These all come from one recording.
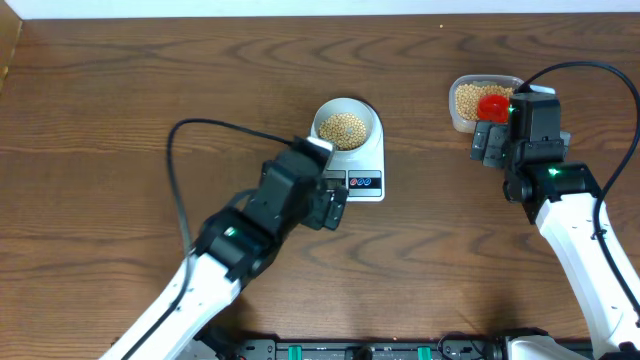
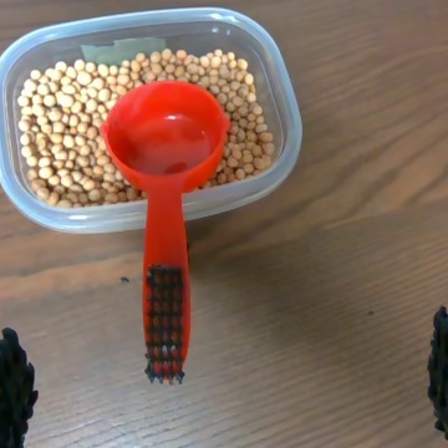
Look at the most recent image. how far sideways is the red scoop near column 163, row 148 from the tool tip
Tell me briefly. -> 3.3 cm left or so.
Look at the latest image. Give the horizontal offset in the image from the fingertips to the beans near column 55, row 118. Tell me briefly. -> Close to 9.2 cm left.
